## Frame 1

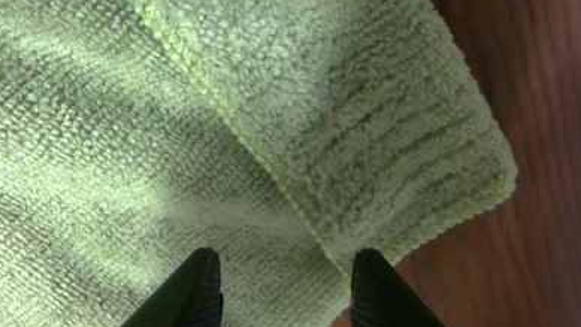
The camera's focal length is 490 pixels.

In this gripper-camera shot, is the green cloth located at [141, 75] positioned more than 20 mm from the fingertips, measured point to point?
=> yes
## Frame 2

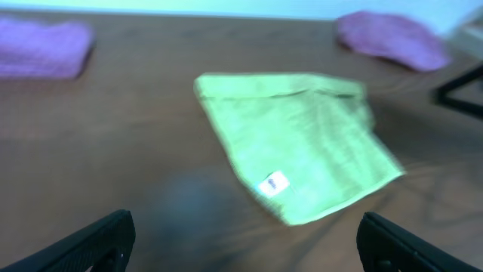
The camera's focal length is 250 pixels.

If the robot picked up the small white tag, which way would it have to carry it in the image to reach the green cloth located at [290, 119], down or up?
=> up
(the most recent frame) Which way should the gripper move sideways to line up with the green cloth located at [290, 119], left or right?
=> right
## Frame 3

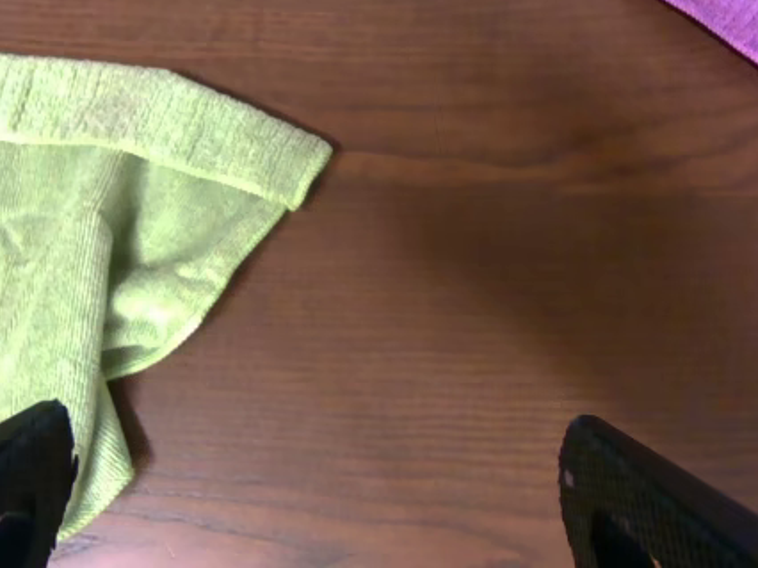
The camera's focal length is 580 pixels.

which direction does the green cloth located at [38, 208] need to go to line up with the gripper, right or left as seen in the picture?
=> right
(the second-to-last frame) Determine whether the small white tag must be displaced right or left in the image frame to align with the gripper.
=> left
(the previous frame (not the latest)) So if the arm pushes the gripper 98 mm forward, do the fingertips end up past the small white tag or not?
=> no
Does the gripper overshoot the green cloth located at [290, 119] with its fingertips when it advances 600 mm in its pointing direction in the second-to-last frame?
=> yes
